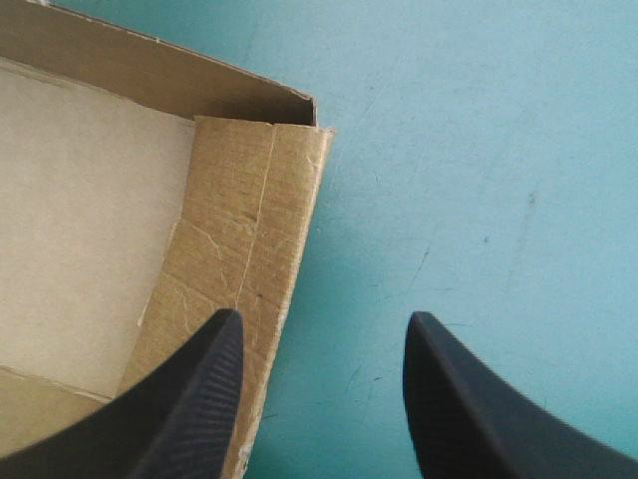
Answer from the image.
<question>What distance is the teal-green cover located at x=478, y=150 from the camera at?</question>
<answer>Approx. 30.2 cm</answer>
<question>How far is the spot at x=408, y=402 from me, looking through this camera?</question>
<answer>Approx. 11.4 cm</answer>
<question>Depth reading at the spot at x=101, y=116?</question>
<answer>Approx. 28.7 cm</answer>
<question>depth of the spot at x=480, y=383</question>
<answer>Approx. 8.7 cm</answer>
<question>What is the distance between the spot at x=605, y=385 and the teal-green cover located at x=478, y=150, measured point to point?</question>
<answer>Approx. 16.3 cm</answer>
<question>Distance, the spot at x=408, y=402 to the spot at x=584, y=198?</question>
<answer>Approx. 24.3 cm</answer>
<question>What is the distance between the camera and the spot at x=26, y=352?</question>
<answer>Approx. 28.8 cm</answer>
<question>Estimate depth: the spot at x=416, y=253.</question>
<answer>Approx. 30.1 cm</answer>
